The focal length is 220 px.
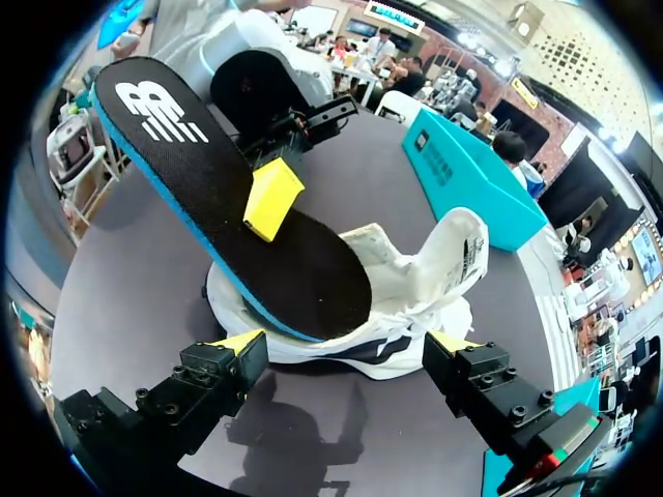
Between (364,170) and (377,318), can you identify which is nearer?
(377,318)

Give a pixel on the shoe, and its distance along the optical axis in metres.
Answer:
[425,290], 0.169 metres

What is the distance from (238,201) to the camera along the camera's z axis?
0.094 m

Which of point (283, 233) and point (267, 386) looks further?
point (267, 386)

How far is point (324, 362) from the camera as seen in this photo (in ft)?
0.677

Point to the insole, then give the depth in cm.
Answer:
[228,198], 8.8 cm

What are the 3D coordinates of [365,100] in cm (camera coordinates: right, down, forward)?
(21.9, -177.5, 206.2)

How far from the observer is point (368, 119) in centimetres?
65.0

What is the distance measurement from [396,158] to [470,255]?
0.462 m

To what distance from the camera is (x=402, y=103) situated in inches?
47.39

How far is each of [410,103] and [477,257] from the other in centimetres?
152.8

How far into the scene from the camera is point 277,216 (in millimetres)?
109

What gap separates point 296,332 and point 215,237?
0.068 m

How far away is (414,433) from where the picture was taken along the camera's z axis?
18.0cm

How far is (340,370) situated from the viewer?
20.6cm

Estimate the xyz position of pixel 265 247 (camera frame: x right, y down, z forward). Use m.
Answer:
(-0.041, -0.003, 0.107)

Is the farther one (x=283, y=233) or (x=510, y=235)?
(x=510, y=235)

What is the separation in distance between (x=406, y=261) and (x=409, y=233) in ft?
0.658

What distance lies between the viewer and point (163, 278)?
0.187 m
